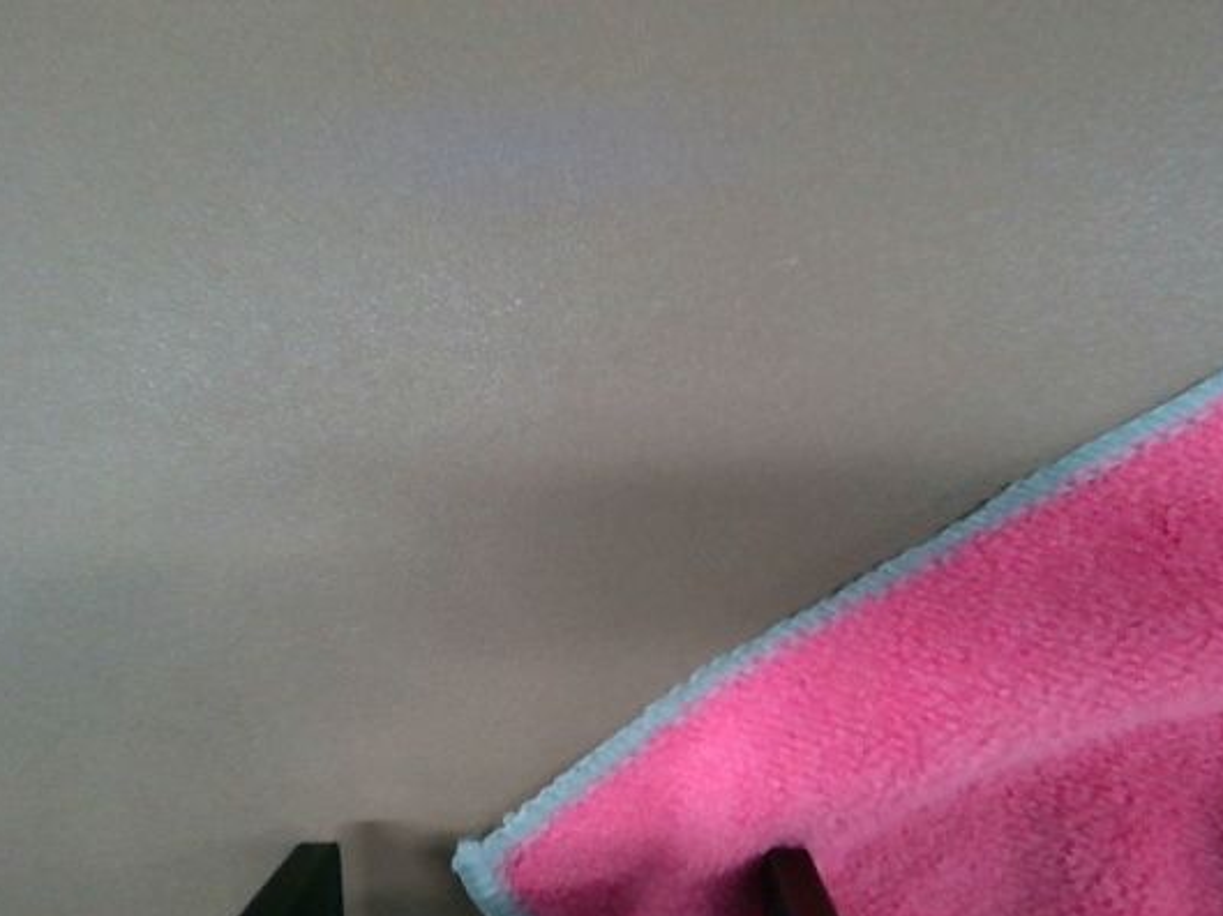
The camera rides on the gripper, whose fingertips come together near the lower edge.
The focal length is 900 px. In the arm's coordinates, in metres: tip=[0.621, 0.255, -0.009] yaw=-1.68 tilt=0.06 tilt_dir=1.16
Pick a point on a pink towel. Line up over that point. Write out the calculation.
Pink towel: pixel (1053, 748)
Where the gripper would land: (560, 882)
Error right in the picture: about 0.083 m
Error up in the picture: about 0.029 m
Picture right, in the arm's axes = (cos(yaw), sin(yaw)) = (cos(-1.68), sin(-1.68)) = (-0.109, -0.994)
Picture up, in the arm's axes = (-sin(yaw), cos(yaw)) = (0.994, -0.109)
Move = error right * picture right + error up * picture up = 0.083 * (-0.109, -0.994) + 0.029 * (0.994, -0.109) = (0.020, -0.086) m
New position = tip + move = (0.621, 0.255) + (0.020, -0.086) = (0.641, 0.169) m
Length of the move = sqrt(0.020^2 + (-0.086)^2) = 0.088 m
Already lined up (within 0.02 m)? 0.088 >= 0.02, so no
